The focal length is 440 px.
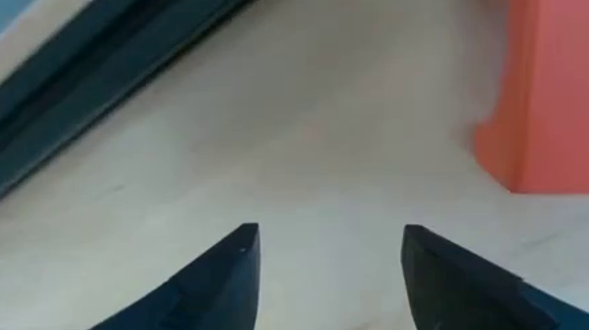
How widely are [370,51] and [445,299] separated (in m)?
0.064

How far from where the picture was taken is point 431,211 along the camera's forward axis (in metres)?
0.125

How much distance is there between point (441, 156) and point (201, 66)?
0.071 metres

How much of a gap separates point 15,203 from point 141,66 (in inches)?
2.87

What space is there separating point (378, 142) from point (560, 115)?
0.045 metres

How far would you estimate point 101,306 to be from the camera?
15.1cm

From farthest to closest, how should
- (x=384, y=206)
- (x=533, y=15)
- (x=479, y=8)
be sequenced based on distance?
(x=384, y=206)
(x=479, y=8)
(x=533, y=15)

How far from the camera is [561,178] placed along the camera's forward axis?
0.296 feet

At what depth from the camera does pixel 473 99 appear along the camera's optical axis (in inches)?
4.46

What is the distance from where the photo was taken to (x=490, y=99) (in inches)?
4.43

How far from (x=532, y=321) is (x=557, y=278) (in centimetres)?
8.4

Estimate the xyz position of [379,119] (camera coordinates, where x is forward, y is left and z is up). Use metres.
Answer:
(0.118, -0.023, 0.012)

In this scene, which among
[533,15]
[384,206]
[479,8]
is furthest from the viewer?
[384,206]

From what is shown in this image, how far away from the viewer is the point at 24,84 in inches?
4.43

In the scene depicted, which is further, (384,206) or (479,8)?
(384,206)

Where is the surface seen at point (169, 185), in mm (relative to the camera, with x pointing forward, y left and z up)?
(133, 38, -6)

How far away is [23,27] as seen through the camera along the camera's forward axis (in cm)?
11.3

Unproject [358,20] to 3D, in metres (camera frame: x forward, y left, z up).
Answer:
(0.111, -0.016, 0.037)

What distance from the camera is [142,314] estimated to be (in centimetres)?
6.1

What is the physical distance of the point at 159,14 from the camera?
10.3 centimetres

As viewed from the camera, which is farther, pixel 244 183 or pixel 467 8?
pixel 244 183
